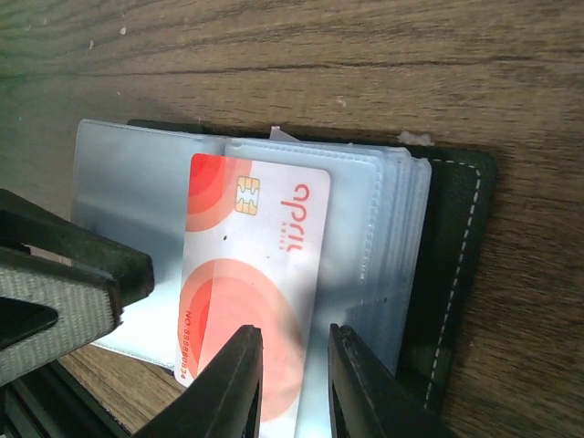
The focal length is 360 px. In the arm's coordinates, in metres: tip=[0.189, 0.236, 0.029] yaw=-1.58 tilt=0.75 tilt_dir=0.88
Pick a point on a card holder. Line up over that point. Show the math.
Card holder: pixel (463, 182)
Spot straight below the gripper: (310, 340)
Gap right in the image: about 0.039 m
Gap up in the image: about 0.043 m
Image right, in the arm's axes = (cos(yaw), sin(yaw)) = (cos(-1.58), sin(-1.58)) = (-0.009, -1.000)
Image up, in the arm's axes = (-sin(yaw), cos(yaw)) = (1.000, -0.009)
Move = gap right * image right + gap up * image up = 0.039 * (-0.009, -1.000) + 0.043 * (1.000, -0.009) = (0.043, -0.039) m
Goal = tip + move = (0.189, 0.236) + (0.043, -0.039) = (0.232, 0.197) m
Length of the move = sqrt(0.043^2 + (-0.039)^2) = 0.058 m
Lined up before moving (within 0.02 m)? 0.058 >= 0.02, so no
